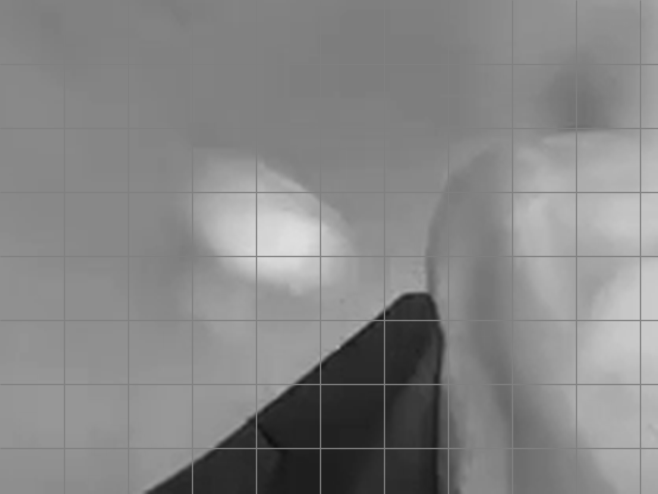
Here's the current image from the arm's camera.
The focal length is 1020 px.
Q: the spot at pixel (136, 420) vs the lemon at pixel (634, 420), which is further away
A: spot at pixel (136, 420)
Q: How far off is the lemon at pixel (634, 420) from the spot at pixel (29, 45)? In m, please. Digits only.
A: 0.235
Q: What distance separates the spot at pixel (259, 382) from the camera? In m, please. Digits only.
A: 0.266
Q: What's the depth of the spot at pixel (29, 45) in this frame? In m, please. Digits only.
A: 0.286
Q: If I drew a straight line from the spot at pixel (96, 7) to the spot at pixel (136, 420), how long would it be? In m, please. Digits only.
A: 0.110
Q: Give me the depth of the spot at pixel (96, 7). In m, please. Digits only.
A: 0.289
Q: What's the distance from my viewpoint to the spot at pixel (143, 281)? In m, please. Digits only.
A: 0.272
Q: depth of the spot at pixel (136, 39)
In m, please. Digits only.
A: 0.288
